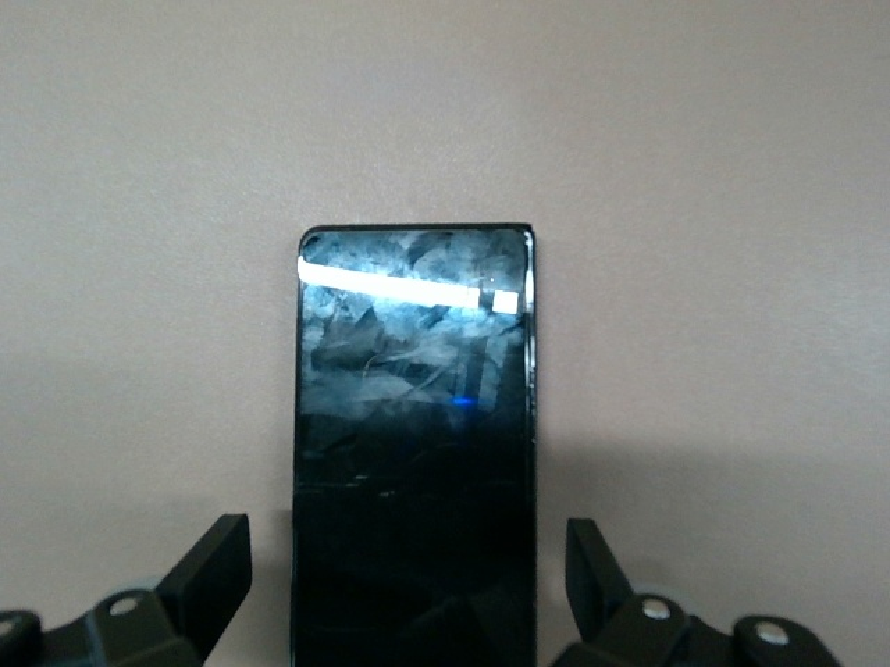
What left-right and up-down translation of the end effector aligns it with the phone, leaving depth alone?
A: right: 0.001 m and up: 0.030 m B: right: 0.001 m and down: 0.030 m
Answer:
A: right: 0.001 m and up: 0.030 m
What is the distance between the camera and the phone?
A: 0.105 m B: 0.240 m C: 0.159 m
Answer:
C: 0.159 m
